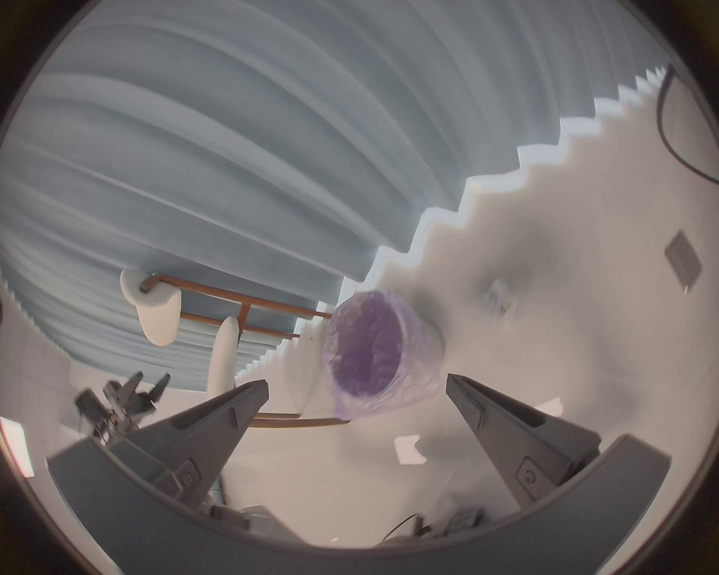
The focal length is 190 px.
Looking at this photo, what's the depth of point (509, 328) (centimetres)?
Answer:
Approximately 38.9 cm.
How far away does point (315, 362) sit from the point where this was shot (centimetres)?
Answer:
Approximately 91.2 cm.
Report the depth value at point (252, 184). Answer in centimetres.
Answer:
Approximately 42.8 cm.
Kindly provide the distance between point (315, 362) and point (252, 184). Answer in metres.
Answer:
Approximately 0.805 m.
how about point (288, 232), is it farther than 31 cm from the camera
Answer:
Yes.
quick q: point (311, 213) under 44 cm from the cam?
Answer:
No.
